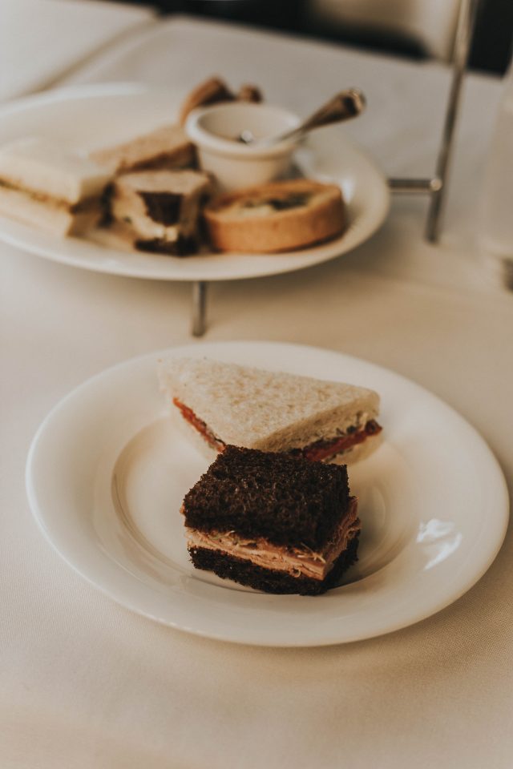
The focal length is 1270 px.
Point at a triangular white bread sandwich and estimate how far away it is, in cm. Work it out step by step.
Location: (271, 409)
Edges: (162, 388), (380, 432)
Size in pixels = √((380 - 162)² + (432 - 388)²) = 222 px
Physical size ≈ 9.0 cm
Depth = focal length × physical size / size in pixels = 1270 × 9.0 / 222 = 51.5 cm
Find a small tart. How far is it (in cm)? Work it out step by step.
Location: (276, 217)
Edges: (207, 227), (343, 207)
Size in pixels = √((343 - 207)² + (227 - 207)²) = 137 px
Physical size ≈ 6.6 cm
Depth = focal length × physical size / size in pixels = 1270 × 6.6 / 137 = 61.2 cm
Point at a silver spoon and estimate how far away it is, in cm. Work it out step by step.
Location: (315, 120)
Edges: (238, 141), (365, 99)
Size in pixels = √((365 - 238)² + (141 - 99)²) = 134 px
Physical size ≈ 6.9 cm
Depth = focal length × physical size / size in pixels = 1270 × 6.9 / 134 = 65.4 cm
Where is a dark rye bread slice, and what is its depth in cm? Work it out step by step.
Location: (269, 498)
Edges: (186, 495), (348, 501)
Size in pixels = √((348 - 186)² + (501 - 495)²) = 162 px
Physical size ≈ 5.7 cm
Depth = focal length × physical size / size in pixels = 1270 × 5.7 / 162 = 44.7 cm
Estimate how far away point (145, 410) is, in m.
0.521
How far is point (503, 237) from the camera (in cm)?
64.8
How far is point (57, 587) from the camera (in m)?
0.451
